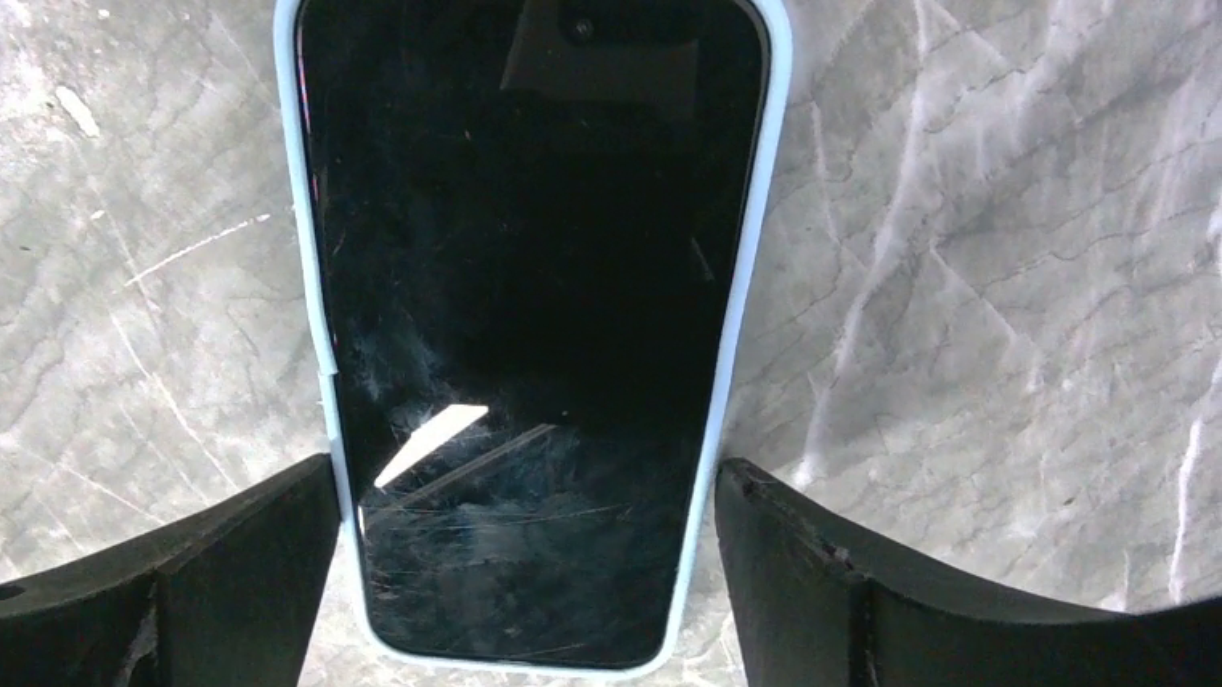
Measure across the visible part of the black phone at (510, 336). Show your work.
Physical size ≈ 7.8 cm
Edge pixels: (315, 336), (734, 336)
Apparent size = 734 − 315 = 419 px
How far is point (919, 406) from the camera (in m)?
0.14
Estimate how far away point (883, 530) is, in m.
0.16
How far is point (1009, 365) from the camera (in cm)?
13.5
